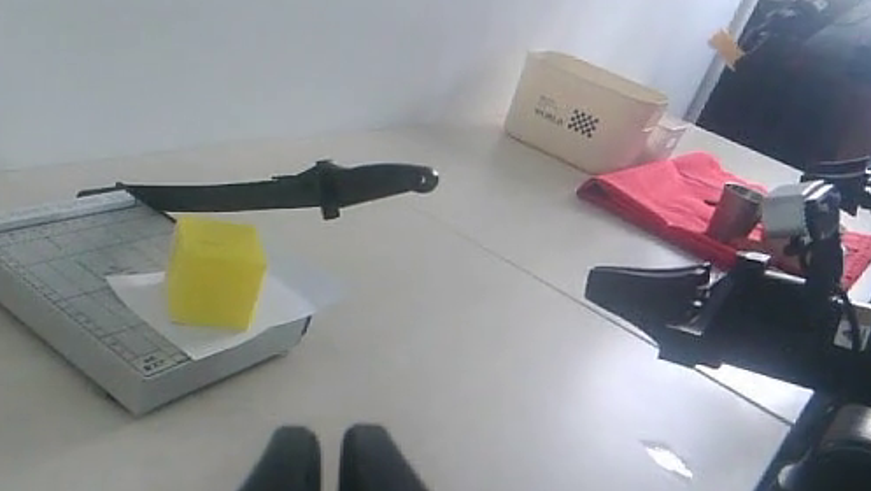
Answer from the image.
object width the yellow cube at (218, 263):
69mm
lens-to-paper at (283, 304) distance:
697mm
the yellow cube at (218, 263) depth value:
614mm
